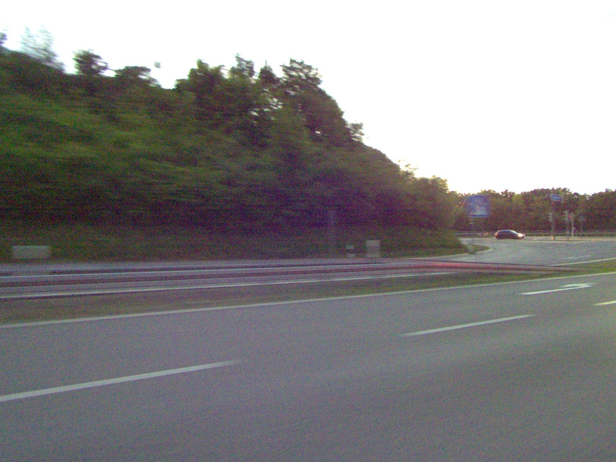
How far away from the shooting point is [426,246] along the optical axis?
30990 millimetres

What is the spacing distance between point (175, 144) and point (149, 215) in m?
7.58

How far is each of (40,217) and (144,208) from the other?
189 inches

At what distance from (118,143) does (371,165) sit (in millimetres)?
19596

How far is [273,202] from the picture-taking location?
25361 millimetres

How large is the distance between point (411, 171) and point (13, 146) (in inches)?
1313

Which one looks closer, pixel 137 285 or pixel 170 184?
pixel 137 285

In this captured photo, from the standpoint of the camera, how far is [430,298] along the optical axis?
32.8 ft

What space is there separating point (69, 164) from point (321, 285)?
51.6 ft

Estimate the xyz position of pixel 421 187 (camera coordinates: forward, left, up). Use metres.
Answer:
(34.14, -10.13, 3.71)

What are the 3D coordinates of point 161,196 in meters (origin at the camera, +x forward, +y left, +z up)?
(21.49, 8.28, 1.87)

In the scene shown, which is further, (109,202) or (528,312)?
(109,202)

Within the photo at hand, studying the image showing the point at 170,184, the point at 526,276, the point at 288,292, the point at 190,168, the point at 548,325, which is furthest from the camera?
the point at 190,168

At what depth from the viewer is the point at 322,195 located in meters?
26.3

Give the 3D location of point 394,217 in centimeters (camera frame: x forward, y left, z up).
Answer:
(3193, -727, 107)

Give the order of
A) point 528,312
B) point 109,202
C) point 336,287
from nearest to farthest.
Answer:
point 528,312 → point 336,287 → point 109,202

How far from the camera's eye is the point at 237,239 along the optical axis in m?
23.2

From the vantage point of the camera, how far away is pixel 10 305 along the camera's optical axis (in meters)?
7.95

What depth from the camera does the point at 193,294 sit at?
990 centimetres

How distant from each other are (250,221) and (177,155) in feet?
21.1

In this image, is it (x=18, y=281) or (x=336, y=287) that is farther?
(x=336, y=287)

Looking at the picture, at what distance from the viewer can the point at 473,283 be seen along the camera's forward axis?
43.8ft

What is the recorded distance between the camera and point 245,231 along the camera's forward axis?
24.2 m
